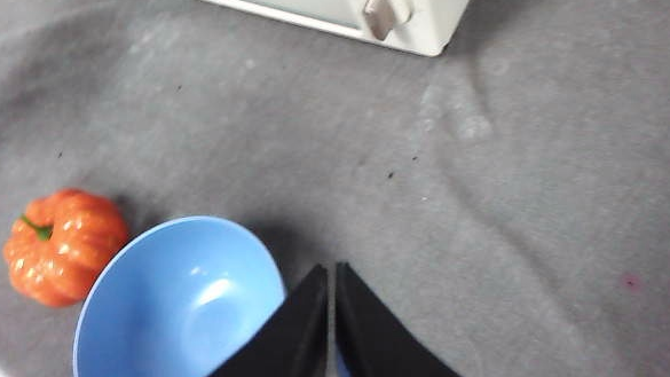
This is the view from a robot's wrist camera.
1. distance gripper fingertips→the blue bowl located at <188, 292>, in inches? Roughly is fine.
roughly 10 inches
